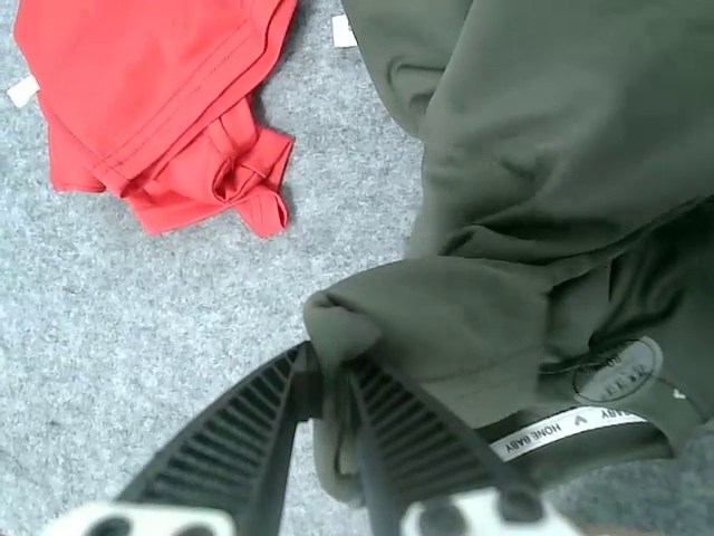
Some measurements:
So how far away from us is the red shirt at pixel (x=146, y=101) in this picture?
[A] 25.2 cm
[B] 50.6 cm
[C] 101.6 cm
A

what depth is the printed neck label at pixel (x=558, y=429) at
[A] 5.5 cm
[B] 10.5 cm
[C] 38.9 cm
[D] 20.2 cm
D

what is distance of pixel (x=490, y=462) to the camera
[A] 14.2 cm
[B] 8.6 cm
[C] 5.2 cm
B

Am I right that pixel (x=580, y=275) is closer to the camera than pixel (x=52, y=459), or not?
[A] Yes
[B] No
A

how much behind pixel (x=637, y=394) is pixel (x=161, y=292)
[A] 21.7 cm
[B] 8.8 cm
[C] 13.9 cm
B

